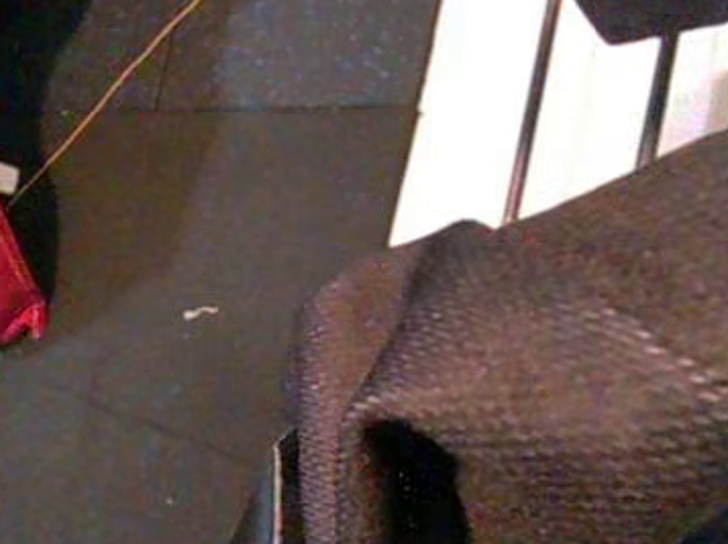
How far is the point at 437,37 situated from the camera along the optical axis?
100.7 centimetres

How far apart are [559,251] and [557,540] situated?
2.2 cm

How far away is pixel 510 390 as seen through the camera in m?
0.059

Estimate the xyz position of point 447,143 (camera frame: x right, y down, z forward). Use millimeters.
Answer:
(94, -147, 986)

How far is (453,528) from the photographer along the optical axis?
0.222 feet

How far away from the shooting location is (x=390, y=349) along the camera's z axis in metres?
0.067

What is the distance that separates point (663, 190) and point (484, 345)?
0.060 feet

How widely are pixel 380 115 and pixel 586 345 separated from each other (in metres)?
0.983

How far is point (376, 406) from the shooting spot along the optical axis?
0.207ft

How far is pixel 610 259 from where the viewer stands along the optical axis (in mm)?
64

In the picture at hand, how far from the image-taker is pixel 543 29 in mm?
788

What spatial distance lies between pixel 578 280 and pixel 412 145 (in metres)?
0.957

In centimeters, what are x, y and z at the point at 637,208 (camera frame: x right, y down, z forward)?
(2.1, -0.5, 6.6)

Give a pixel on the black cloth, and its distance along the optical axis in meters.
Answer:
(555,384), 0.059 meters

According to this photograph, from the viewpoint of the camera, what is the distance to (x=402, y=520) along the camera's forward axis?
6.7 cm
